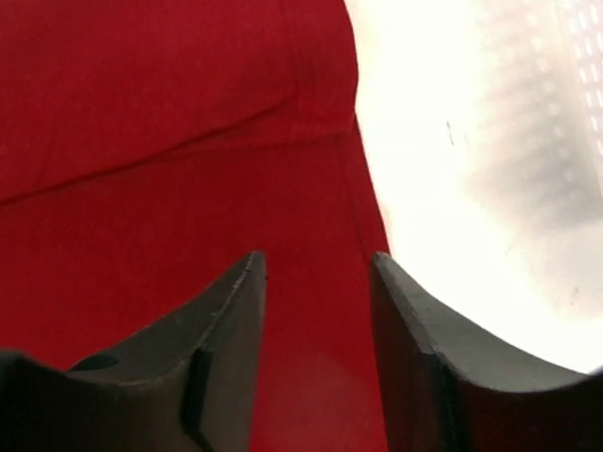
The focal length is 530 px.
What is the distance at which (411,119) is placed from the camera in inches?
9.14

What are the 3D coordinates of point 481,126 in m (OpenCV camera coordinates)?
(0.082, -0.045, 0.234)

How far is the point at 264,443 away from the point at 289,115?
0.15m

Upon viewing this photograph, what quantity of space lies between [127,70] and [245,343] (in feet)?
0.48

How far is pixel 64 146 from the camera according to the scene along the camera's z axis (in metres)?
0.22

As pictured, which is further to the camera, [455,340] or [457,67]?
[457,67]

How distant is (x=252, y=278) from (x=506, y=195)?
157mm

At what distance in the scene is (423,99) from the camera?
23.1cm

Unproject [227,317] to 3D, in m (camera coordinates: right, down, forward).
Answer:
(-0.013, 0.017, 0.098)

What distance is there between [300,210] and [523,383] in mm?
191

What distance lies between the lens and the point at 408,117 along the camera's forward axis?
0.23m

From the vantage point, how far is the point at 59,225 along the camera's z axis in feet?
0.74

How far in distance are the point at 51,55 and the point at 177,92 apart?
0.05 m

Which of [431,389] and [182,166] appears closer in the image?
[431,389]

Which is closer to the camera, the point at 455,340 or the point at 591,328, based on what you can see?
the point at 455,340

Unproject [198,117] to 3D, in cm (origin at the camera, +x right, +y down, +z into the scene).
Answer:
(-4.3, -4.6, 22.0)

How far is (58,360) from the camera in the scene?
0.24 meters

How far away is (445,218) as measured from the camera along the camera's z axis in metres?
0.24

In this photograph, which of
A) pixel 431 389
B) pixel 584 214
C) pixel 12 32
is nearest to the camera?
pixel 431 389

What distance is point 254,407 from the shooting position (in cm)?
24.4

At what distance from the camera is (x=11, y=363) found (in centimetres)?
3.7

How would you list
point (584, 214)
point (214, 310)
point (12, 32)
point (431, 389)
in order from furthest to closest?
1. point (584, 214)
2. point (12, 32)
3. point (214, 310)
4. point (431, 389)

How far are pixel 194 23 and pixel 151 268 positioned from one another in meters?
0.11
